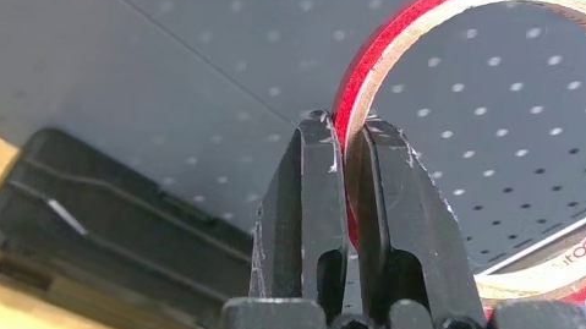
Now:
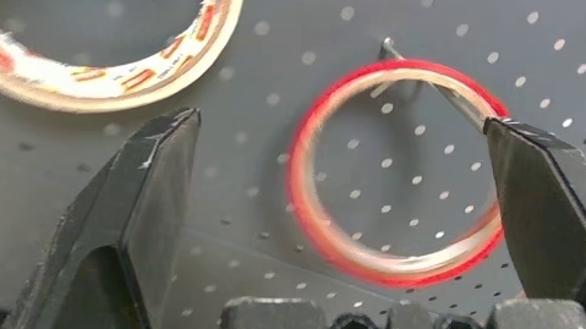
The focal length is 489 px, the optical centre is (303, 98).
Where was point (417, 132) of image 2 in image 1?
[468, 34]
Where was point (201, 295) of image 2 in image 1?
[238, 164]
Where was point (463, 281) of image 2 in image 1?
[484, 214]
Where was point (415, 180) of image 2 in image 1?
[457, 88]
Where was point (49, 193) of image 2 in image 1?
[131, 23]
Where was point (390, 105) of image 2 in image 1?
hidden
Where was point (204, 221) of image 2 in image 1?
[258, 85]
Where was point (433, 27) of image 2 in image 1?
out of view
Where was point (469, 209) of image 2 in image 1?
[503, 134]
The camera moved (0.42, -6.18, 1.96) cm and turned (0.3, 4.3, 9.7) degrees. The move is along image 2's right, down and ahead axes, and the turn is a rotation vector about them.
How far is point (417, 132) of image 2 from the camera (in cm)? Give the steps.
In image 1: (468, 34)
Lens distortion: small
With the camera's turn undone = (468, 34) rotated by (-0.3, -4.3, -9.7) degrees = (416, 15)
Disparity in y = 15 - 132 = -117 px
Pixels from centre = 15 - 98 = -83 px
Depth = (focal length · move down - pixels from centre · move ahead) / disparity = (489 · (-6.18) - (-83) · 1.96) / (-117) = (-3022.02 - (-162.68)) / (-117) = -2859.34 / (-117) = 24.4 cm
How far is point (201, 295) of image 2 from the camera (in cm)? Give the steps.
In image 1: (238, 164)
Lens distortion: small
With the camera's turn undone = (238, 164) rotated by (-0.3, -4.3, -9.7) degrees = (213, 181)
Disparity in y = 181 - 295 = -114 px
Pixels from centre = 181 - 98 = 83 px
Depth = (focal length · move down - pixels from centre · move ahead) / disparity = (489 · (-6.18) - 83 · 1.96) / (-114) = (-3022.02 - 162.68) / (-114) = -3184.7 / (-114) = 27.9 cm
